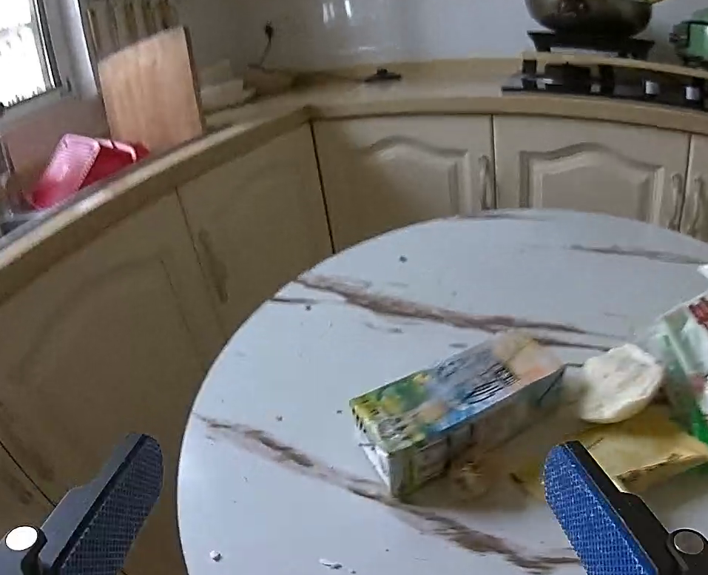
The picture puts the red basket at (83, 160) at a depth of eighty-two centimetres.
The vector from the cutting board at (150, 86) to the yellow packet at (646, 445) has a length of one hundred twelve centimetres.
Seen from the camera, the spot at pixel (237, 99) lies at a depth of one hundred thirty-two centimetres.
From the lens, the wok at (587, 5) is about eighty-two centimetres away.
In camera coordinates, the green-and-blue drink carton at (453, 416) has a depth of twenty-five centimetres.
